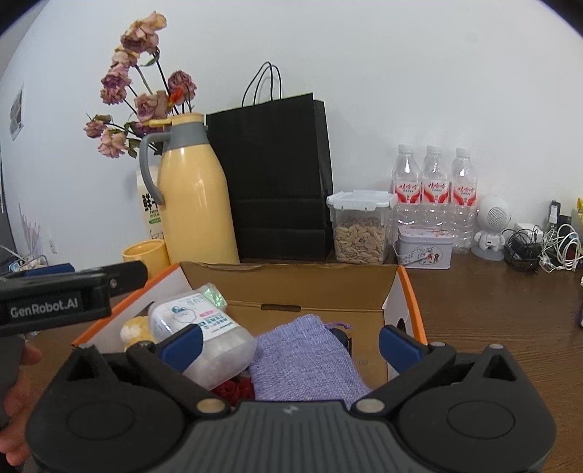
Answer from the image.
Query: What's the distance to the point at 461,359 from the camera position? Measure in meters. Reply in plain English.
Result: The camera is separated from the point at 461,359 by 0.076 m.
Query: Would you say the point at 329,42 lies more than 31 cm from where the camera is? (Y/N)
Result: Y
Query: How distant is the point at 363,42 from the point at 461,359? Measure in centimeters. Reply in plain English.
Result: As the crow flies, the point at 461,359 to the point at 363,42 is 63.0 cm.
